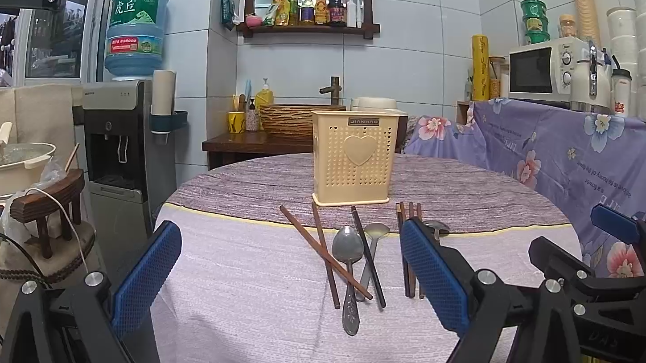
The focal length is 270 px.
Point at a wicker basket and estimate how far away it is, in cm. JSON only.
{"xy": [281, 120], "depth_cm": 108.9}
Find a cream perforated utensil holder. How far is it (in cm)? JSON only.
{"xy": [353, 144], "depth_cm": 43.0}
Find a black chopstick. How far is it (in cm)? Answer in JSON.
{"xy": [380, 296], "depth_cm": 21.4}
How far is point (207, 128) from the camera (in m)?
1.14
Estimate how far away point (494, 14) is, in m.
1.11
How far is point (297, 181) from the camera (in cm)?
57.8
